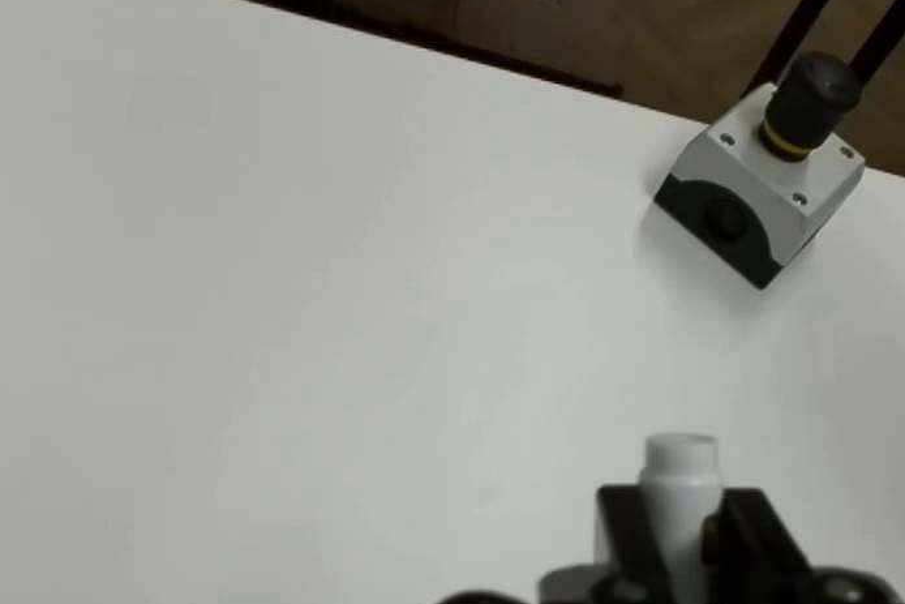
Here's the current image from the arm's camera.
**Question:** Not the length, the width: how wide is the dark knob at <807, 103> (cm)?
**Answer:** Around 3.5 cm

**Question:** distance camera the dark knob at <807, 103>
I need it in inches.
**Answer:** Around 18.3 in

